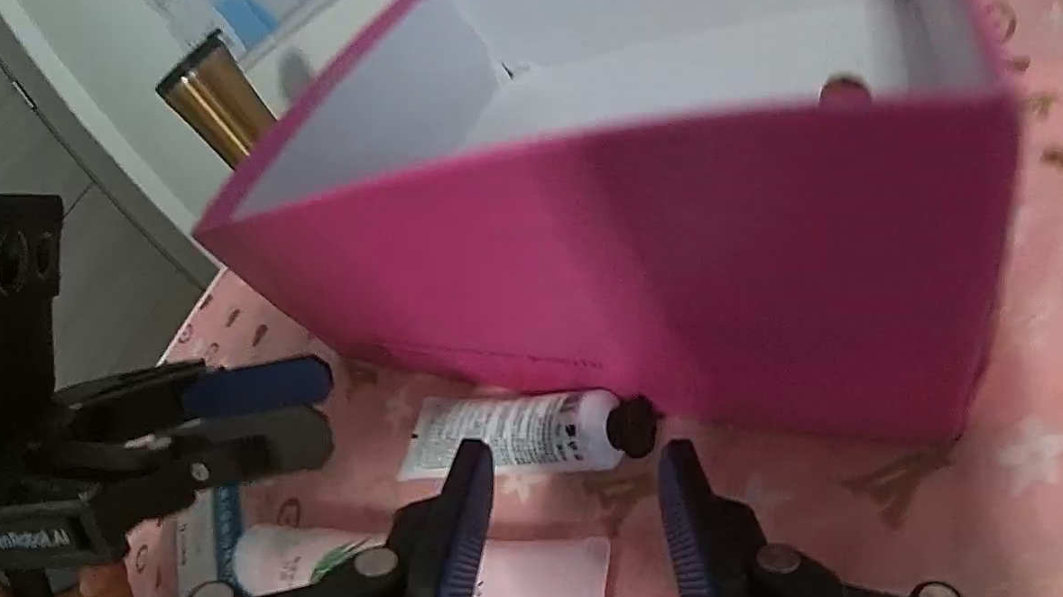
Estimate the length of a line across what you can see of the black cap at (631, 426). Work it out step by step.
Physical size ≈ 1.7 cm
Endpoints: (628, 456), (635, 396)
Apparent size = sqrt((635 - 628)^2 + (456 - 396)^2) = 60 px
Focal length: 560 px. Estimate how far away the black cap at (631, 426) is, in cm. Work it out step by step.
Depth = focal length * physical size / apparent size = 560 * 1.7 / 60 = 15.9 cm
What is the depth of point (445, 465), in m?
0.186
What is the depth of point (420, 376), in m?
0.234
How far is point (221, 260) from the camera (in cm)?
21.8
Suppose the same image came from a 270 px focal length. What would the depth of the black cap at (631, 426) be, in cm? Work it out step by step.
Depth = focal length * physical size / apparent size = 270 * 1.7 / 60 = 7.7 cm
